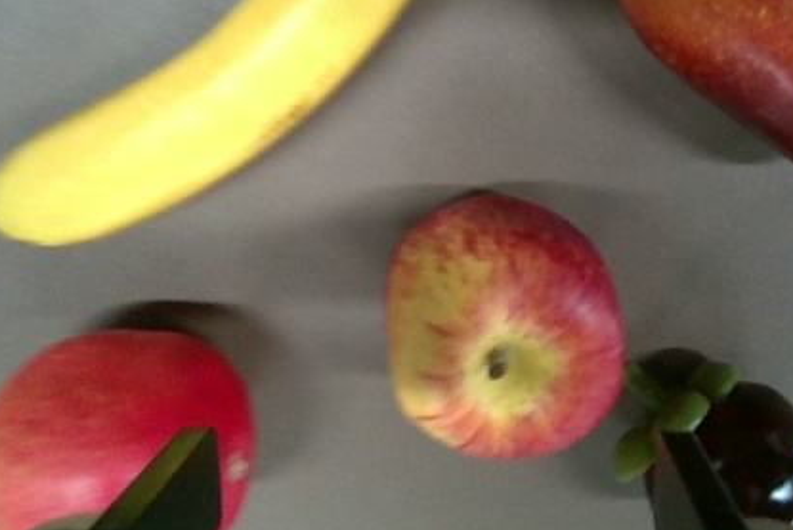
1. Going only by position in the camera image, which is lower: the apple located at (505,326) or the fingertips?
the fingertips
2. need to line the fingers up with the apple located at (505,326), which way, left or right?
right
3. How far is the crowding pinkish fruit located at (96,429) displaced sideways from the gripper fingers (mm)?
93 millimeters left
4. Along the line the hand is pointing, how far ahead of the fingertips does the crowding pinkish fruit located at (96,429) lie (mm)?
32 millimeters
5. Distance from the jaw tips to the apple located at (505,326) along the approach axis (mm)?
32 millimeters
